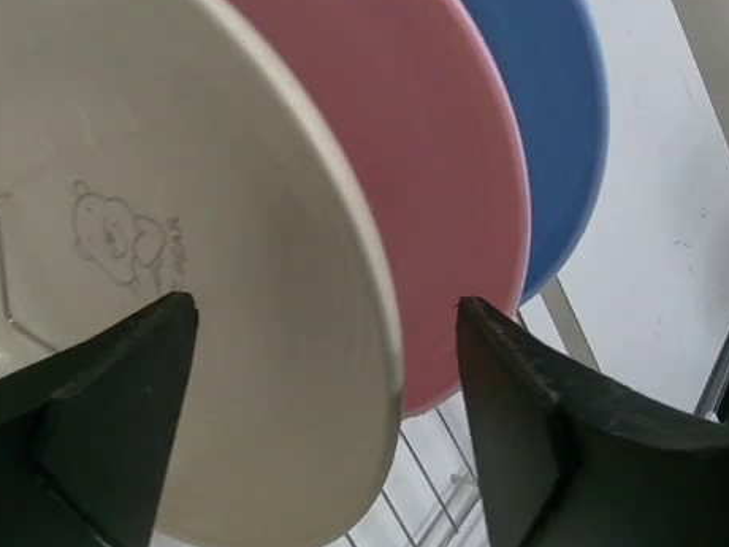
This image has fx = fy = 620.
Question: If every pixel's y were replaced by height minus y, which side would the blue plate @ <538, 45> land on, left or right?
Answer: right

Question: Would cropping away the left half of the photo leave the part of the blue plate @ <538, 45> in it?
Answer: yes

